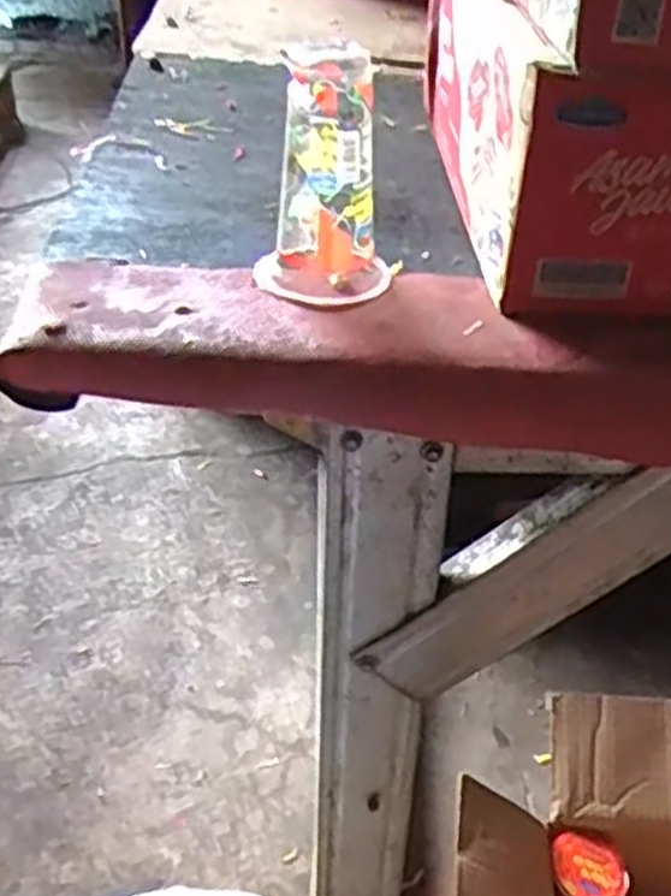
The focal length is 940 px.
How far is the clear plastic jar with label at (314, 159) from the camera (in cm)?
48.7
